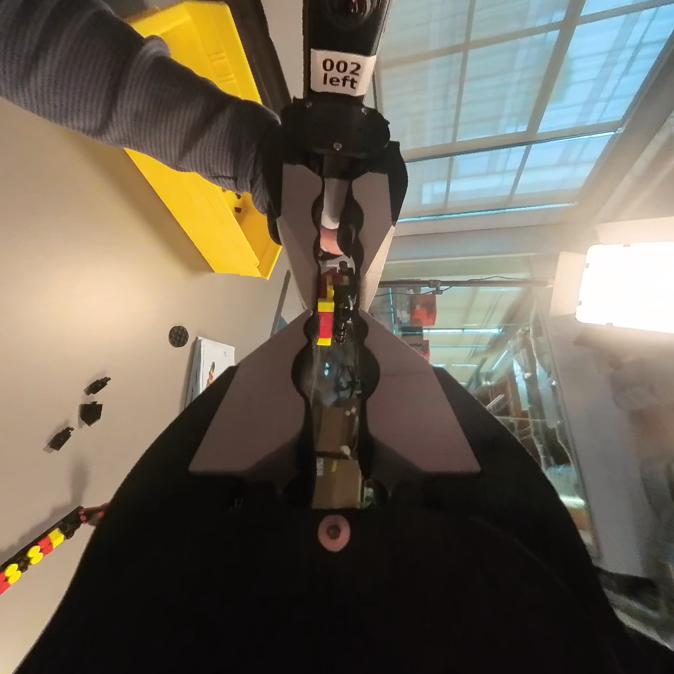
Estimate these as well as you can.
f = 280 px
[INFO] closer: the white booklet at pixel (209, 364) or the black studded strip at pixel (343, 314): black studded strip
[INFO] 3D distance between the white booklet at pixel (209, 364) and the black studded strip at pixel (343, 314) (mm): 387
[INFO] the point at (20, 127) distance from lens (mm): 248
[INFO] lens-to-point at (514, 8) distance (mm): 1902
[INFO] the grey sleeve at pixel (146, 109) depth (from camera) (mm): 213
